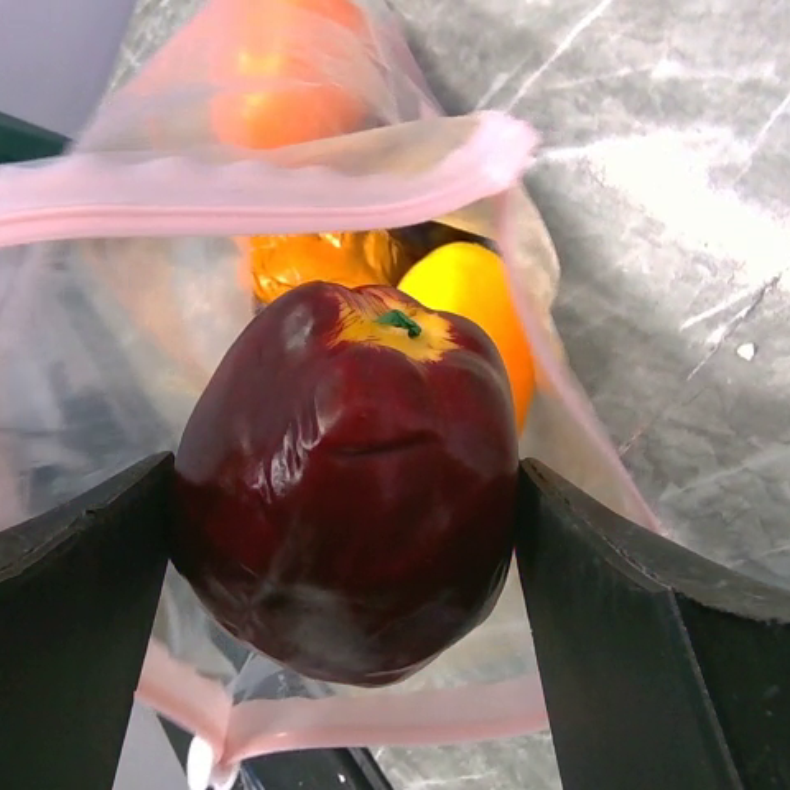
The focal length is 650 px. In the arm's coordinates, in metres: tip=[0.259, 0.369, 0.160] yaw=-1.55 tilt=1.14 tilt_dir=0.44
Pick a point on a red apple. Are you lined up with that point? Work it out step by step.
Red apple: at (343, 535)
Spot straight below the gripper: (590, 467)
Offset right in the picture: about 0.030 m (measured in the arm's xy plane; from this camera angle, the point appears left of the landing spot)
Offset up in the picture: about -0.010 m
Picture right, in the arm's axes = (cos(yaw), sin(yaw)) = (cos(-1.55), sin(-1.55)) = (0.021, -1.000)
Picture up, in the arm's axes = (-sin(yaw), cos(yaw)) = (1.000, 0.021)
Move = offset right * picture right + offset up * picture up = 0.030 * (0.021, -1.000) + (-0.010) * (1.000, 0.021) = (-0.009, -0.030) m
Target = tip + move = (0.259, 0.369) + (-0.009, -0.030) = (0.250, 0.339) m
Distance to move = sqrt((-0.009)^2 + (-0.030)^2) = 0.031 m
Lined up (within 0.02 m)? 0.031 >= 0.02, so no
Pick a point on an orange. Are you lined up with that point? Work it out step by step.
Orange: at (460, 278)
Spot straight below the gripper: (590, 467)
Offset right in the picture: about -0.015 m
Offset up in the picture: about 0.063 m
Picture right, in the arm's axes = (cos(yaw), sin(yaw)) = (cos(-1.55), sin(-1.55)) = (0.021, -1.000)
Picture up, in the arm's axes = (-sin(yaw), cos(yaw)) = (1.000, 0.021)
Move = offset right * picture right + offset up * picture up = -0.015 * (0.021, -1.000) + 0.063 * (1.000, 0.021) = (0.063, 0.016) m
Target = tip + move = (0.259, 0.369) + (0.063, 0.016) = (0.322, 0.385) m
Distance to move = sqrt(0.063^2 + 0.016^2) = 0.065 m
Lined up (within 0.02 m)? 0.065 >= 0.02, so no
